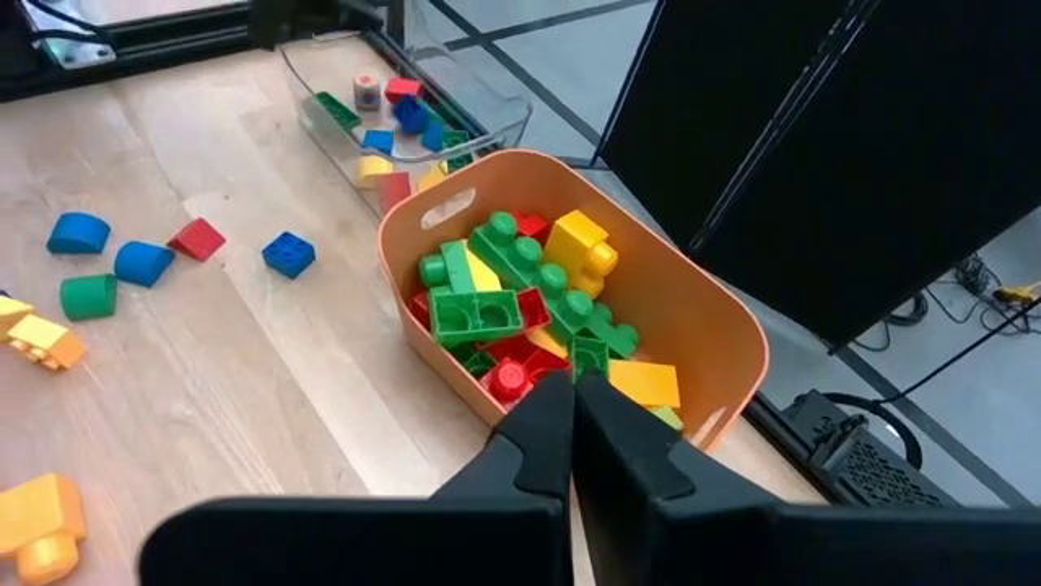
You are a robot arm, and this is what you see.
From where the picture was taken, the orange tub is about 0.427 metres away.
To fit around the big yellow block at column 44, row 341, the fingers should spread 0.028 metres.
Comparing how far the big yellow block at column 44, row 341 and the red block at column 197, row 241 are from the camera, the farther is the red block.
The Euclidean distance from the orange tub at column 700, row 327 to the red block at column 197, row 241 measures 0.447 metres.
